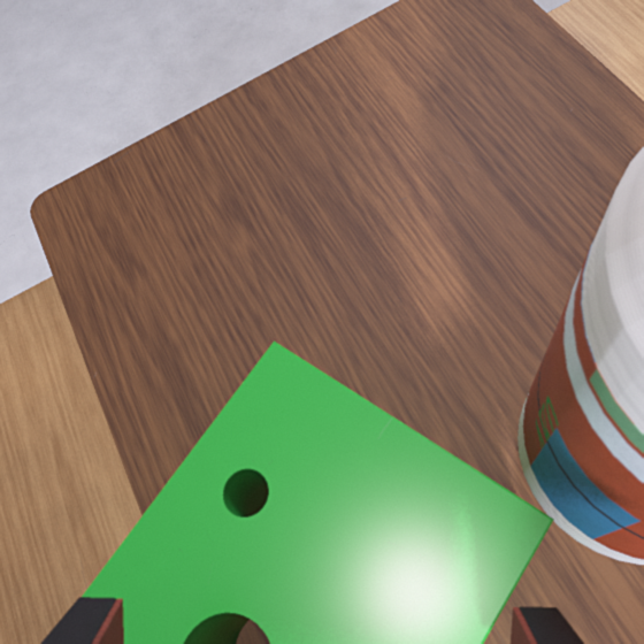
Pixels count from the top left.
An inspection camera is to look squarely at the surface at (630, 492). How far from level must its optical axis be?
About 0 deg
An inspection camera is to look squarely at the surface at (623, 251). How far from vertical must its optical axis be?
About 58 deg
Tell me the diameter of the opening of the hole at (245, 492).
About 1.2 cm
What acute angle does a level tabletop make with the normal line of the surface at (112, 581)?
About 90 deg
